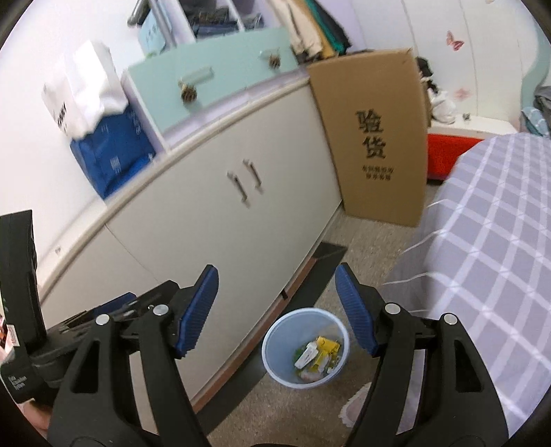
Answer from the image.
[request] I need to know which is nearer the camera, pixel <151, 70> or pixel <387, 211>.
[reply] Pixel <151, 70>
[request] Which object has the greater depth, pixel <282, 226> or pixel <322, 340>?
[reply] Pixel <282, 226>
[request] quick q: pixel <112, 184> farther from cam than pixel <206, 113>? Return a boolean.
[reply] False
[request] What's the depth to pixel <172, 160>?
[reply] 0.455 metres
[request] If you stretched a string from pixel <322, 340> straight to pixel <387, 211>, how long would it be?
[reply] 0.692 metres
